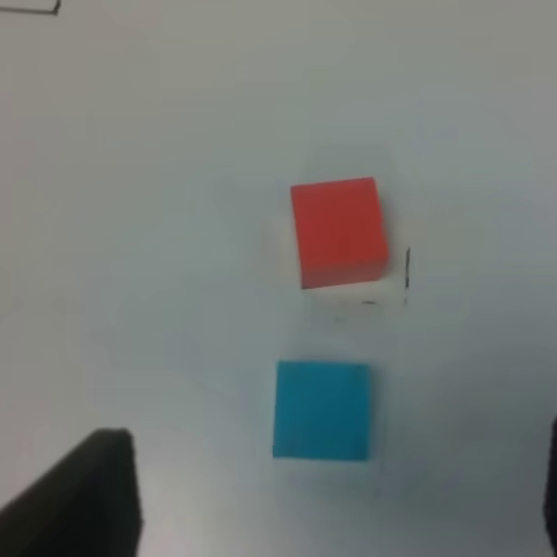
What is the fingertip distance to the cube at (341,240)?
201 mm

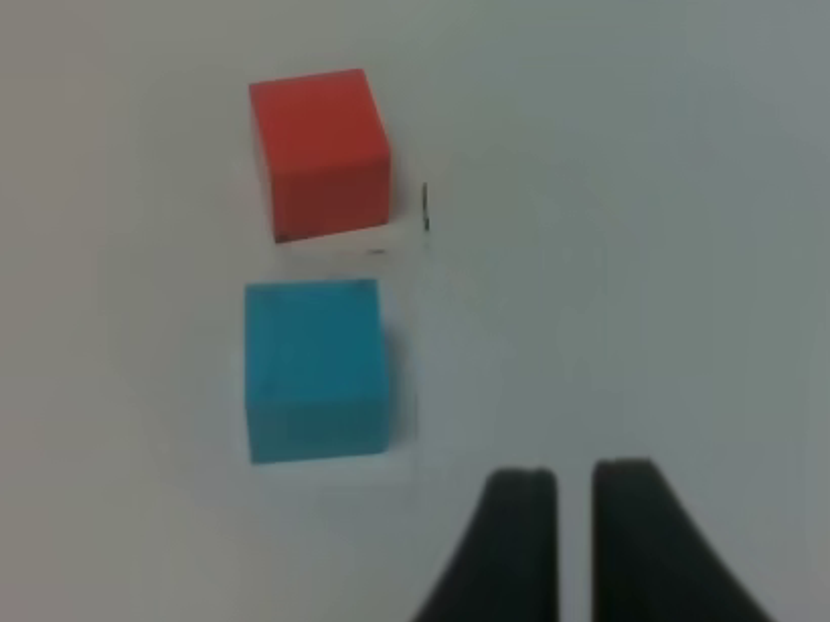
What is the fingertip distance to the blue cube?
244 mm

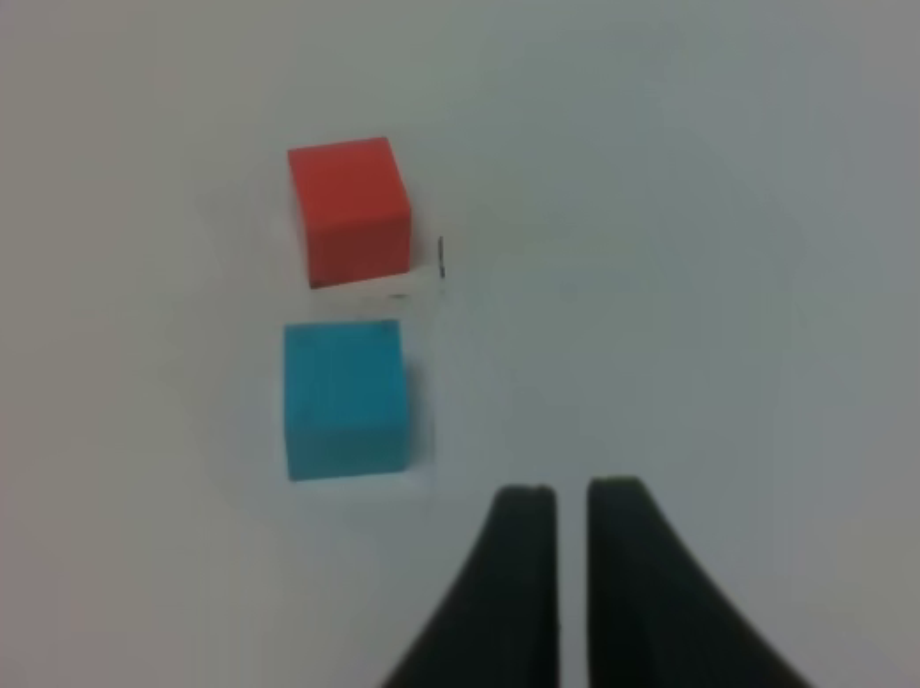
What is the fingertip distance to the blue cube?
251 mm

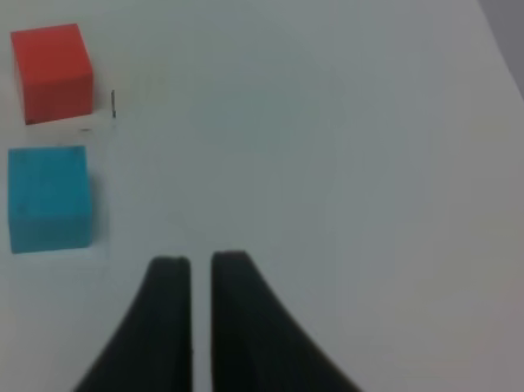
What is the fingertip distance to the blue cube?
251 mm

